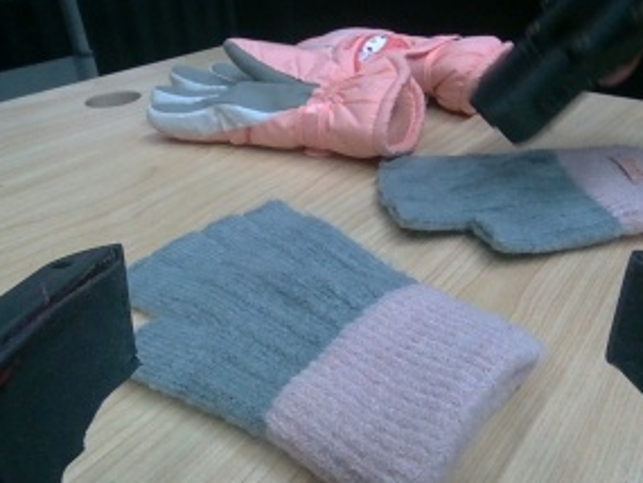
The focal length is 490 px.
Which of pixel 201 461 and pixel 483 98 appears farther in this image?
pixel 483 98

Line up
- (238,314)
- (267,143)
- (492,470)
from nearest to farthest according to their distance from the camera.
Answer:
(492,470) < (238,314) < (267,143)

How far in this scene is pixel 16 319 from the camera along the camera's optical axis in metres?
0.068

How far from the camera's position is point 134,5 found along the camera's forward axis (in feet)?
5.328

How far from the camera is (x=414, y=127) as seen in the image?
0.321 m

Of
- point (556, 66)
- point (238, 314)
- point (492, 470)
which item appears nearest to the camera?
point (492, 470)

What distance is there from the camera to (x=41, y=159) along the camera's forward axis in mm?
342

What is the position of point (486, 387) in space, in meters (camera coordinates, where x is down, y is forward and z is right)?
(0.041, 0.138, 0.047)

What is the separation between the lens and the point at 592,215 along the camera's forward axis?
233 mm

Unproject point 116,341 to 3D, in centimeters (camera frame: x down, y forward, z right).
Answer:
(1.8, 8.8, -3.7)

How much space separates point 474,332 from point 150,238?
169 millimetres

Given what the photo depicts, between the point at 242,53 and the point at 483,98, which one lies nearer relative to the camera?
the point at 483,98

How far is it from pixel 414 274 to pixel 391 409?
0.088 m

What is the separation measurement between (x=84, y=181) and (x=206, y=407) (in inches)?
8.22

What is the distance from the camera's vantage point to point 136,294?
0.670ft

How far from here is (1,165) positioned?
334 millimetres

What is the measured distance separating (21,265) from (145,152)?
0.135 m

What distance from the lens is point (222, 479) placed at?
13.9 centimetres

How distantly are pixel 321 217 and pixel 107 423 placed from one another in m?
0.143

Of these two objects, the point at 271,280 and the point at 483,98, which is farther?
the point at 483,98

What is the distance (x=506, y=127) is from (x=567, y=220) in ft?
0.176

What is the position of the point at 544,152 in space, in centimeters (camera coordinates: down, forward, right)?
(-5.2, 28.6, 13.1)

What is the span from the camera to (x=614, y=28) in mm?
193
